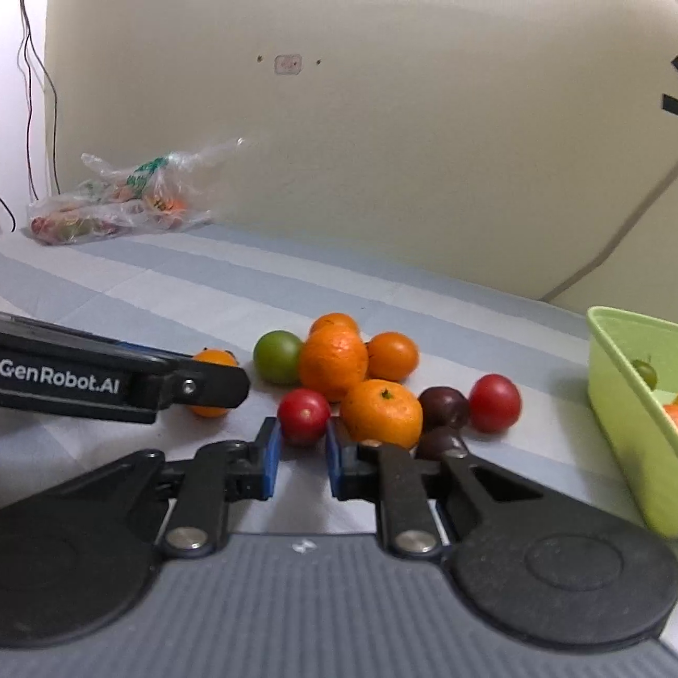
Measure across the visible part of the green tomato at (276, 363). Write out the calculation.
Real span ≈ 2.9 cm
Edges: (275, 385), (279, 330)
Span in pixels = sqrt((279 - 275)^2 + (385 - 330)^2) = 55 px
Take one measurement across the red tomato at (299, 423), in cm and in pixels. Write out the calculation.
Real span ≈ 2.4 cm
Edges: (292, 443), (312, 391)
Span in pixels = sqrt((312 - 292)^2 + (443 - 391)^2) = 56 px
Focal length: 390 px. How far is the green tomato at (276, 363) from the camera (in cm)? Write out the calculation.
Depth = focal length * real span / span in pixels = 390 * 2.9 / 55 = 20.6 cm
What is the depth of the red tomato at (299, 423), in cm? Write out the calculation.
Depth = focal length * real span / span in pixels = 390 * 2.4 / 56 = 16.7 cm
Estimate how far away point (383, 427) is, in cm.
15.3
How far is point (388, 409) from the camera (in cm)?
15.6
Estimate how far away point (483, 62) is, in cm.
27.6
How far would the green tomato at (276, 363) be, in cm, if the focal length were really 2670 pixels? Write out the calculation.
Depth = focal length * real span / span in pixels = 2670 * 2.9 / 55 = 140.8 cm
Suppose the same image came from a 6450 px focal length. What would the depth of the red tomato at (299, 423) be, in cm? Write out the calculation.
Depth = focal length * real span / span in pixels = 6450 * 2.4 / 56 = 276.4 cm
